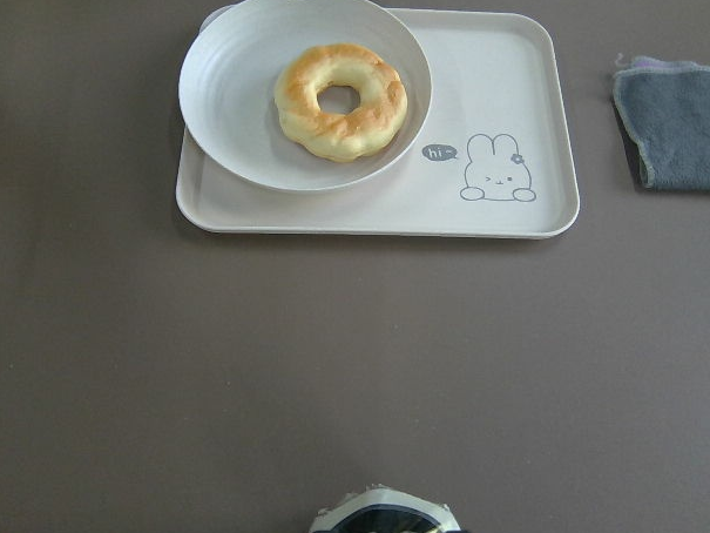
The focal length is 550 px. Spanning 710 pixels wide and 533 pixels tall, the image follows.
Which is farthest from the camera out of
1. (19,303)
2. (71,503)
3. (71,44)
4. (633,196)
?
(71,44)

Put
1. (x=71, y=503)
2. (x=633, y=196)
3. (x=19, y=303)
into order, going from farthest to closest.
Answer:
(x=633, y=196)
(x=19, y=303)
(x=71, y=503)

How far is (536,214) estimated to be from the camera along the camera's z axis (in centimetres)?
42.6

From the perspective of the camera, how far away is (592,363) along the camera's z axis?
38.4 centimetres

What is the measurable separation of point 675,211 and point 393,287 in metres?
0.236

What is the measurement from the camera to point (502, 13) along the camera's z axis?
495mm

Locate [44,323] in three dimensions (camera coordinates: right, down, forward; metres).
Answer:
(-0.216, 0.040, 0.378)

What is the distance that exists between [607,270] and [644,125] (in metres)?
0.139

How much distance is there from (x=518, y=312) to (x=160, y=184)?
0.287 m

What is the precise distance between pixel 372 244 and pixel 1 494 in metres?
0.292

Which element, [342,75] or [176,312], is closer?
[176,312]

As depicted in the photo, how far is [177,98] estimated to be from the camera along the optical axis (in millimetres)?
455

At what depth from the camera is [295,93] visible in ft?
1.382

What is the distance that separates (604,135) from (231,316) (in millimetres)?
339

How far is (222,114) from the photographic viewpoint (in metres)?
0.444

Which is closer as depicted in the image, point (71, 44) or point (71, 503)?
point (71, 503)

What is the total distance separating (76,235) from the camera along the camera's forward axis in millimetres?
404

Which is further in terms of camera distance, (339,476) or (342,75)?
(342,75)

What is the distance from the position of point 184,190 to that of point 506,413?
0.929ft

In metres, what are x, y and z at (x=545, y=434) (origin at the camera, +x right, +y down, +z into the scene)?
(0.127, 0.113, 0.364)

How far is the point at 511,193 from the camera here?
433 millimetres

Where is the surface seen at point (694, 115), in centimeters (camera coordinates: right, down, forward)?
(28.6, -12.7, 46.1)

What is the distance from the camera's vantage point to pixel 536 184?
436 mm
